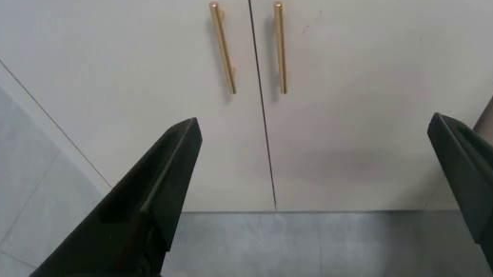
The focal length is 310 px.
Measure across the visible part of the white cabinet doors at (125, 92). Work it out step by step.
Actual size ≈ 38.4 cm
Opposite edges: (32, 97), (257, 87)
Size in pixels = √((257 − 32)² + (97 − 87)²) = 225 px
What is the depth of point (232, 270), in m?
0.828
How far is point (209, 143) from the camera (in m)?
0.613
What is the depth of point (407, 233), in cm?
89.2
